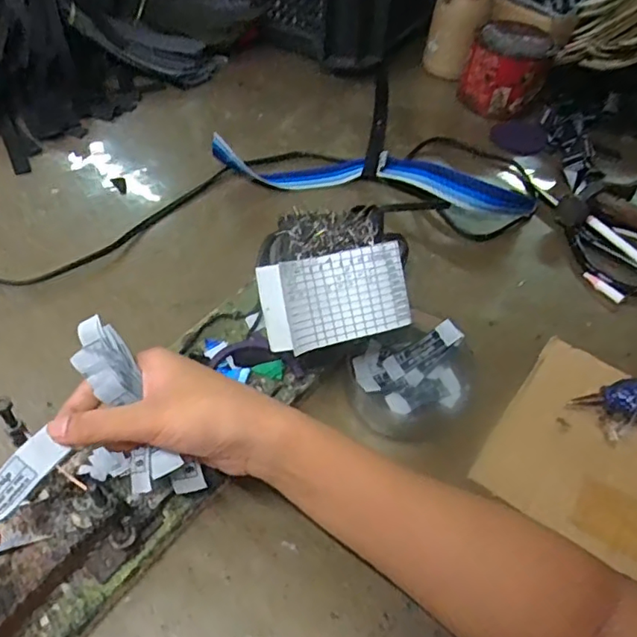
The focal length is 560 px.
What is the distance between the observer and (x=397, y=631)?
0.344m

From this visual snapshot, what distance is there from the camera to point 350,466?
0.307 m

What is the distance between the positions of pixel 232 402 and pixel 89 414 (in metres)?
0.073

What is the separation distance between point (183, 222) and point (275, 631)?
1.240 ft

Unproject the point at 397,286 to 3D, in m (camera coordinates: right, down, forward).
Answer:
(0.057, -0.023, 0.400)

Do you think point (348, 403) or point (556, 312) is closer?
point (348, 403)

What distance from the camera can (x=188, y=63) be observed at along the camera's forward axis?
0.745 m

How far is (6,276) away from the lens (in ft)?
1.660

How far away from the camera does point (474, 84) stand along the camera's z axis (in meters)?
0.740

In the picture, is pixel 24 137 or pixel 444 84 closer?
pixel 24 137

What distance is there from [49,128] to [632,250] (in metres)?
0.652

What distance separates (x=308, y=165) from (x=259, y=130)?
10.0 centimetres

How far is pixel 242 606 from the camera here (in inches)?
13.68

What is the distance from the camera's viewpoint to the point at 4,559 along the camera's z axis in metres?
0.314

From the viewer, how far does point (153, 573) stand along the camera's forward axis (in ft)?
1.166

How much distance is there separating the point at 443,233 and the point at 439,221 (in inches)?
0.67

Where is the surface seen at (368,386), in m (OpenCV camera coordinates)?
(0.040, 0.054, 0.447)

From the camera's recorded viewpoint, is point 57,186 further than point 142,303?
Yes

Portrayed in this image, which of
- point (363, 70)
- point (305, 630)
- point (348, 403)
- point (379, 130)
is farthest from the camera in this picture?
point (363, 70)

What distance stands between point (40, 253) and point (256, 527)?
0.333 metres

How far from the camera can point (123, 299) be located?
1.626ft

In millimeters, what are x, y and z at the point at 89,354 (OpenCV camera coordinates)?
(-126, 20, 309)

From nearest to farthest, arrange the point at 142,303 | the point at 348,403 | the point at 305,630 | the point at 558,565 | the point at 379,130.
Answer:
the point at 558,565 → the point at 305,630 → the point at 348,403 → the point at 142,303 → the point at 379,130
